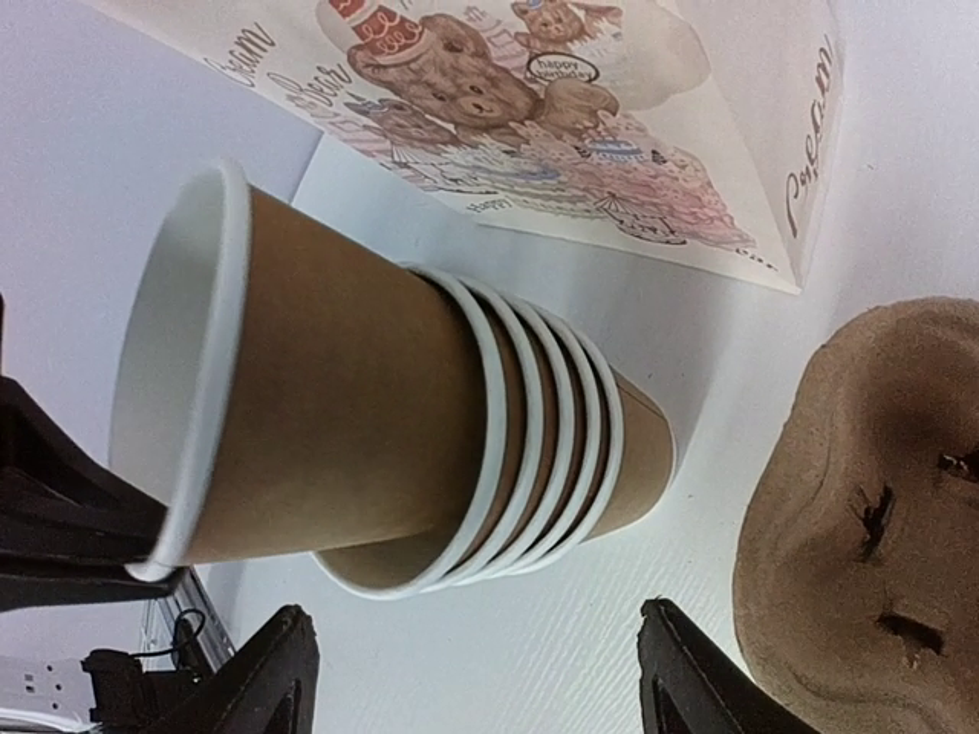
If I pad the canvas so the takeout coffee cup at pixel (308, 383) ends up centred, which side needs the extra padding, right or left?
Answer:
left
Suppose I rotate this shot 90° clockwise to make it portrait. Will the takeout coffee cup at pixel (308, 383) sit higher or lower in the frame than the moulded pulp carriers at pixel (865, 505)?
Answer:
higher
Suppose I mirror this picture across its vertical axis. Would the moulded pulp carriers at pixel (865, 505) then appear on the right or left?
Answer:
left
